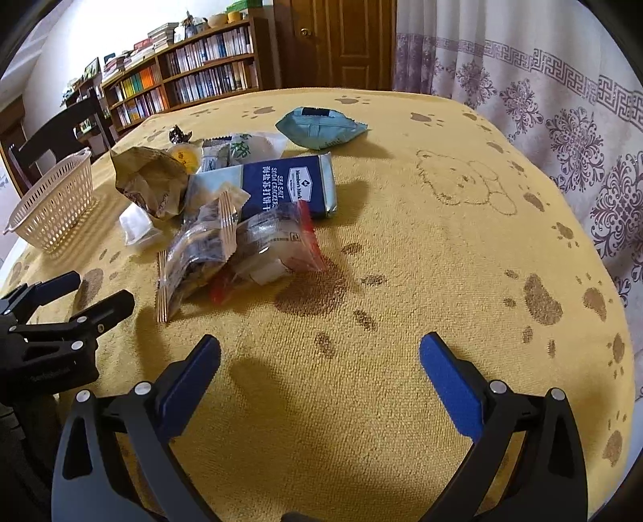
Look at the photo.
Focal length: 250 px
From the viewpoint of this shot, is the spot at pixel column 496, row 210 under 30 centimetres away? Yes
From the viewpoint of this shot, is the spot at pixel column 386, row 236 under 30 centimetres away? Yes
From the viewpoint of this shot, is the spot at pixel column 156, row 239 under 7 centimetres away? No
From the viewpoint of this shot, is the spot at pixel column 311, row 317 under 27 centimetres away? Yes
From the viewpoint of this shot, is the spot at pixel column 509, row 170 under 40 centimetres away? Yes
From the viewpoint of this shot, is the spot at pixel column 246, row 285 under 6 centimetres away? No
